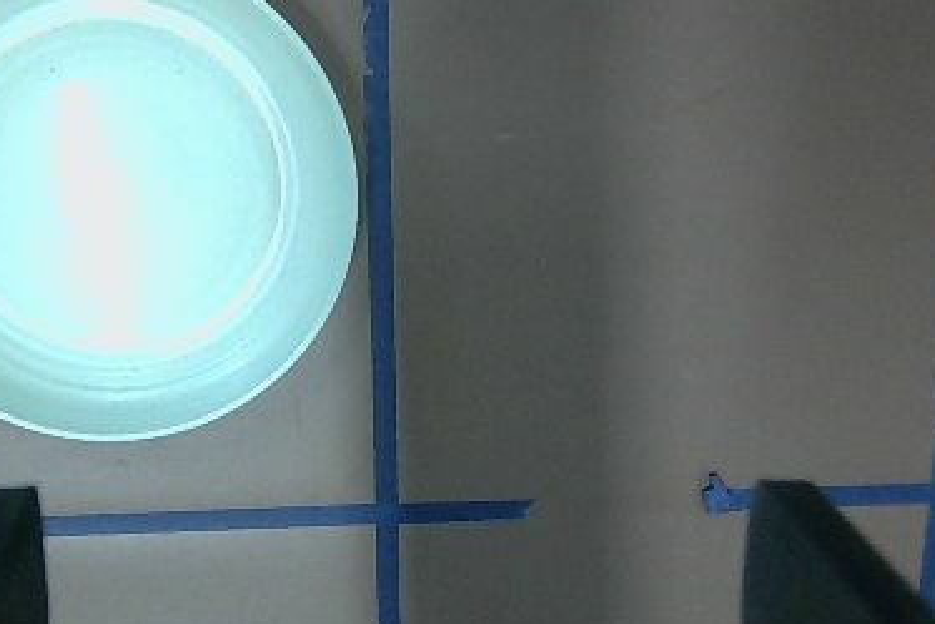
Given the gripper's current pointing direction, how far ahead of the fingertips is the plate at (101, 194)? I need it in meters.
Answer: Looks like 0.309 meters.
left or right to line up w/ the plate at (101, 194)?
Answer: My answer: left.
